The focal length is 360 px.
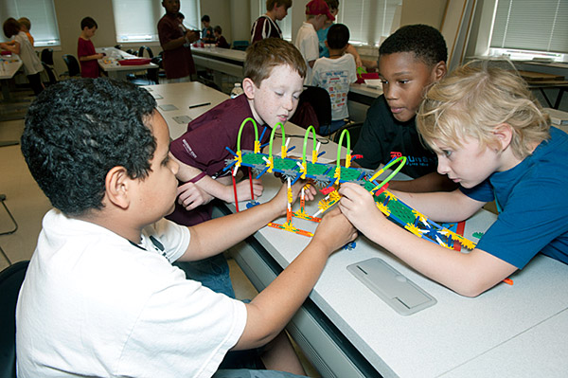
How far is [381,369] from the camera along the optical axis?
69cm

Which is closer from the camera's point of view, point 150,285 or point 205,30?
point 150,285

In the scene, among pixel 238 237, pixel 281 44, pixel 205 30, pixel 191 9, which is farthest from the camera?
pixel 191 9

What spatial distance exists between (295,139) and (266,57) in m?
0.71

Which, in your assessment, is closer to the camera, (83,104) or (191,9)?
(83,104)

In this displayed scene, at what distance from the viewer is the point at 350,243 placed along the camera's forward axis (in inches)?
41.3

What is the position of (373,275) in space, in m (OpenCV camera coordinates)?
(0.23, 0.22, 0.92)

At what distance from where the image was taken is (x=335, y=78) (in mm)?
3613

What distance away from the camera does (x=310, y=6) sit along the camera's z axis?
14.7 feet

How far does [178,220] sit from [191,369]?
91 centimetres

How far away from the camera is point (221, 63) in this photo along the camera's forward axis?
20.8ft

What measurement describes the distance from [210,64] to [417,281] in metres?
6.70

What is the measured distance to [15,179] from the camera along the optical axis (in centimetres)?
362

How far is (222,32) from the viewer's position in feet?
36.0

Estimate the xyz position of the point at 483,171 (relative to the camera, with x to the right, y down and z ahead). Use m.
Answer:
(0.51, -0.05, 0.92)

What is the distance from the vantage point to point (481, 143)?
2.89 feet

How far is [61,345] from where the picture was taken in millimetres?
600

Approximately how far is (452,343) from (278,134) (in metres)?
1.63

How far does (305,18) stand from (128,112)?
277 inches

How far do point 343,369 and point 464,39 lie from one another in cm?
482

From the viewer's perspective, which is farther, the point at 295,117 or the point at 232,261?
the point at 295,117

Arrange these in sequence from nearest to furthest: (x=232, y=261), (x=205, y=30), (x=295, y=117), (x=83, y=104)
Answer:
(x=83, y=104) → (x=232, y=261) → (x=295, y=117) → (x=205, y=30)

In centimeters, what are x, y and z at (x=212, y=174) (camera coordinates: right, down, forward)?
(-29, -6, 144)
